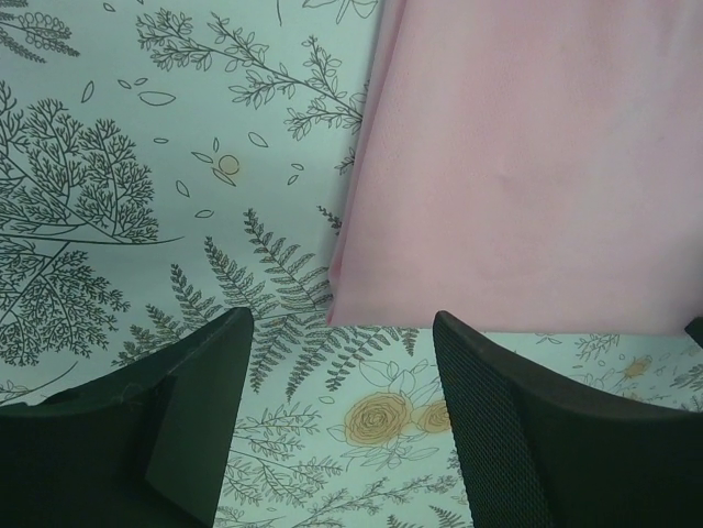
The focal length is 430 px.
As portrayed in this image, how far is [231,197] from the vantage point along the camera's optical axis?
0.165 m

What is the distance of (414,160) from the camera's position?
0.583 ft

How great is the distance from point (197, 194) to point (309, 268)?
0.055 metres

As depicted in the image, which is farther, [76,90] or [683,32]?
[683,32]

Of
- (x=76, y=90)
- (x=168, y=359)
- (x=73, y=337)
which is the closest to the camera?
(x=168, y=359)

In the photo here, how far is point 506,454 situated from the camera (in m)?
0.081

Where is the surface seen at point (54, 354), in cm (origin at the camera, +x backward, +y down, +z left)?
(-17.4, 3.5, 11.8)

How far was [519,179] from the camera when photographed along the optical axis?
0.192 metres

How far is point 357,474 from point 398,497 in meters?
0.042

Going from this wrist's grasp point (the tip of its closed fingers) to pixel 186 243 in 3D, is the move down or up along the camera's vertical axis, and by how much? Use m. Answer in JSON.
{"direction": "up", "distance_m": 0.028}

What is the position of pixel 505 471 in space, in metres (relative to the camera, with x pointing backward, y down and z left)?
(-0.082, 0.039, -0.031)

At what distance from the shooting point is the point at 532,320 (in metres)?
0.224

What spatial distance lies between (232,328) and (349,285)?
0.075 meters

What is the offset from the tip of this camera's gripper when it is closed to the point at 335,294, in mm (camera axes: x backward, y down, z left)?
(-44, -6, 2)

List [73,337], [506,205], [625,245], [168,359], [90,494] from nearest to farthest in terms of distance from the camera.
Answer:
[90,494] < [168,359] < [73,337] < [506,205] < [625,245]

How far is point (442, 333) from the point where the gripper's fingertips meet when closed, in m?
0.036

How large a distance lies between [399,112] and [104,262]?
12.7 centimetres

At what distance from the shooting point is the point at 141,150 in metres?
0.149

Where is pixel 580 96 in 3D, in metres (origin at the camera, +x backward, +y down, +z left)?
(-0.184, -0.074, -0.103)

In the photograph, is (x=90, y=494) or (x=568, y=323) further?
(x=568, y=323)

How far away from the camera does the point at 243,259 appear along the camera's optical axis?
17.8 cm

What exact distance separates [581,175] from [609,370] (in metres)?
0.147

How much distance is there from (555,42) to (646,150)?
0.077 m

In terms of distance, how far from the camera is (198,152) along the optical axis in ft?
0.508

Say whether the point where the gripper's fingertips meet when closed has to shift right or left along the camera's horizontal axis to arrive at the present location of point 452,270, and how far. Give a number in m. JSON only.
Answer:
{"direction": "right", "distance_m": 0.052}

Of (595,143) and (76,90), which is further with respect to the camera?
(595,143)

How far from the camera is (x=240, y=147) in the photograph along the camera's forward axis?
0.518 ft
